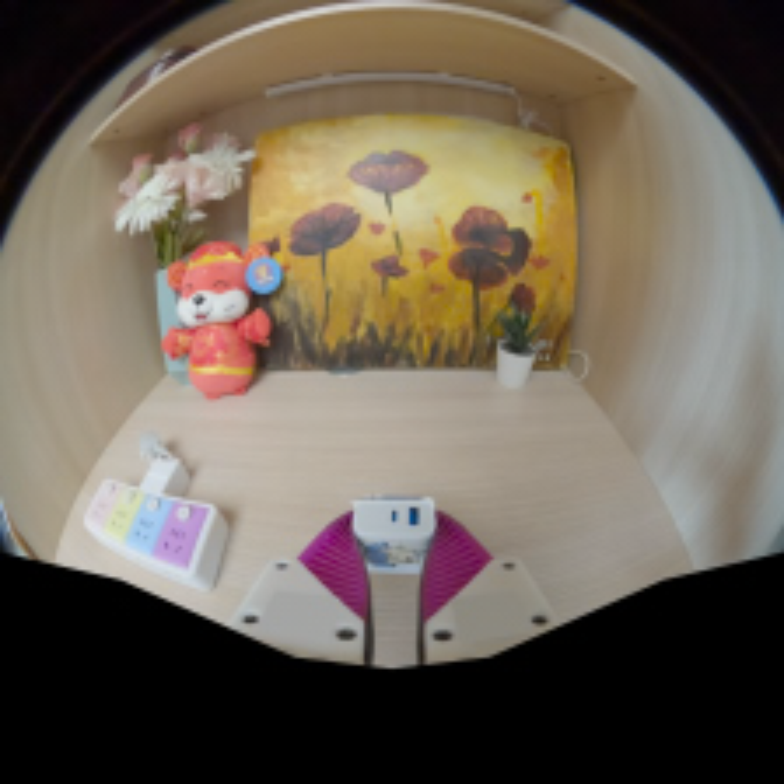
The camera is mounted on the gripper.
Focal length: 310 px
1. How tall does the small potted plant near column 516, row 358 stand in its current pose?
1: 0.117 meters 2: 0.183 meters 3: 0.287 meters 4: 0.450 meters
1
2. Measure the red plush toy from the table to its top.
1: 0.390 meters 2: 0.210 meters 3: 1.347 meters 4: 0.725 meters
2
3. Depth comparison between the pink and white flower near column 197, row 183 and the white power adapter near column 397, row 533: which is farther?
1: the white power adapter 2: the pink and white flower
2
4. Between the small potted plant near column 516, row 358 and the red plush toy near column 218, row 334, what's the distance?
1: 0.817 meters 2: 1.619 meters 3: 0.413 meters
3
